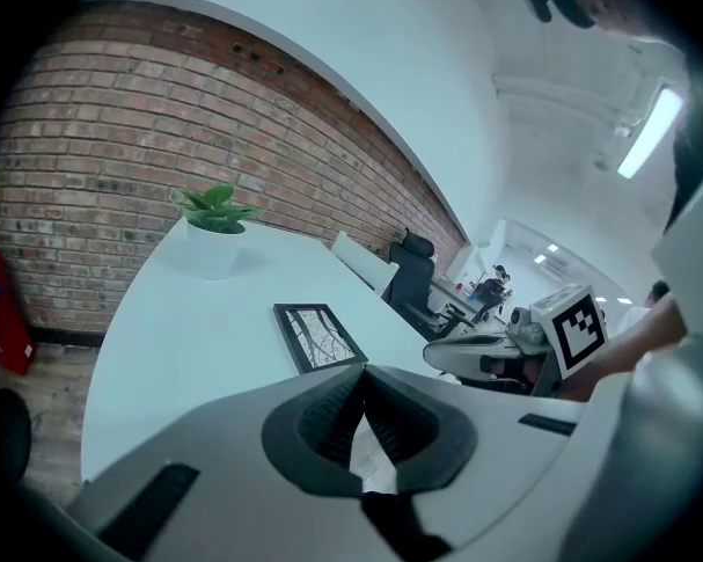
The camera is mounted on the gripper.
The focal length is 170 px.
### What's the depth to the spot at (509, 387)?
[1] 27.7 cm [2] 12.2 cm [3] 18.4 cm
2

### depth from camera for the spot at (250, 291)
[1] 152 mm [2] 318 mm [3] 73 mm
2

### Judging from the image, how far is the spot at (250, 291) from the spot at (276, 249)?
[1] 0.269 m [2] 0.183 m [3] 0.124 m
1

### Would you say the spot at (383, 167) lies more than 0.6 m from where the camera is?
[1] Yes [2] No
1

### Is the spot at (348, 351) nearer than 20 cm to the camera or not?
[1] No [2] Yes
1

